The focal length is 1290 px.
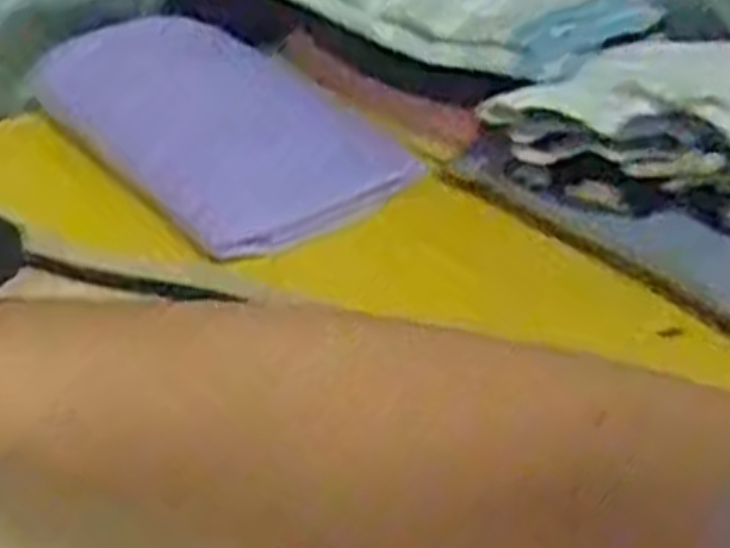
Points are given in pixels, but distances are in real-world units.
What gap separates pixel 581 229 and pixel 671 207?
0.197 feet

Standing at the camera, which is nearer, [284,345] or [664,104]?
[284,345]

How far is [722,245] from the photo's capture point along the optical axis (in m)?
0.64

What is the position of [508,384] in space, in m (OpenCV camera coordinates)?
(0.036, 0.028, 0.332)

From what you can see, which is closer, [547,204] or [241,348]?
[241,348]

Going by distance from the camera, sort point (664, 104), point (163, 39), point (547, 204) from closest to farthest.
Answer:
point (664, 104) < point (547, 204) < point (163, 39)

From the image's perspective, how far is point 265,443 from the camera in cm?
35.9

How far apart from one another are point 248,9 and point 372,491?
0.48m

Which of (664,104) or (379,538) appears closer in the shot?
(379,538)

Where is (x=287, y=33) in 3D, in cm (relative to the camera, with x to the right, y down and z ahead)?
(-4.5, -14.2, 75.6)

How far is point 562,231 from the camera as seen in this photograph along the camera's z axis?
69.2 centimetres

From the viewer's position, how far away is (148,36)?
0.76 meters

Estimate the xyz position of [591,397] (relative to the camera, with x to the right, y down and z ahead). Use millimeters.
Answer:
(55, 30, 324)

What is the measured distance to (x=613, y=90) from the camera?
0.63 m

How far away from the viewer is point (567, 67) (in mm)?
652

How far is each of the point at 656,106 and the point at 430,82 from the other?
14.4cm

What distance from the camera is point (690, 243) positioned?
652mm

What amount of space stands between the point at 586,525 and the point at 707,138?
305mm

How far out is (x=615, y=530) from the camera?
1.074 ft

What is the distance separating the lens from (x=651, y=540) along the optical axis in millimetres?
323

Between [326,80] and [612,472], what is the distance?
0.47 meters

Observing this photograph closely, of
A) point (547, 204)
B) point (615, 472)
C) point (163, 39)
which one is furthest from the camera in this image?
point (163, 39)
